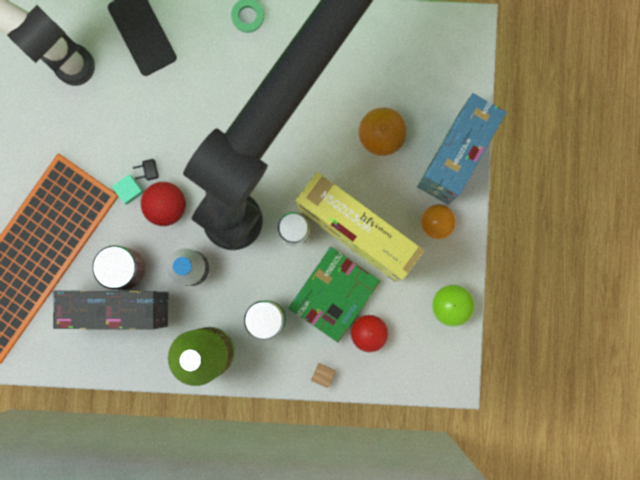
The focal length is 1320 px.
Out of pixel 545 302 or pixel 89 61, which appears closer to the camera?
pixel 89 61

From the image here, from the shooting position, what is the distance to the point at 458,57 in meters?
2.316

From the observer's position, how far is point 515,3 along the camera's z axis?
304.7cm

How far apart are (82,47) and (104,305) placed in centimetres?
47.8

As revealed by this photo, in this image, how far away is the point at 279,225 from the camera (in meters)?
2.173

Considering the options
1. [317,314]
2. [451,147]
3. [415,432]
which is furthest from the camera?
[415,432]

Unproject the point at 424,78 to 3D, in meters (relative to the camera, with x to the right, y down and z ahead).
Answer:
(0.183, -0.283, 2.315)

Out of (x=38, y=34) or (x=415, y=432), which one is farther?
(x=415, y=432)

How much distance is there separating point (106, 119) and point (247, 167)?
640 millimetres

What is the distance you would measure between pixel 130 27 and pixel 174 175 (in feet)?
0.890

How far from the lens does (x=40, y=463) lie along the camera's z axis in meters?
2.134

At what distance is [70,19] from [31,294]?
1.602 ft

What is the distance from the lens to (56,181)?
7.544ft

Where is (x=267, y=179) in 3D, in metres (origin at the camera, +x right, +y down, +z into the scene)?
(-0.092, -0.106, 2.310)

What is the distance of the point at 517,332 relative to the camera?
3.014 metres

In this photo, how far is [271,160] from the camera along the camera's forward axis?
91.01 inches

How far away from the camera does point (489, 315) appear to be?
301.6cm

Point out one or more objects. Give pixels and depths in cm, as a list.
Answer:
- bottle (200, 355): 200.5 cm
- box (110, 310): 211.2 cm
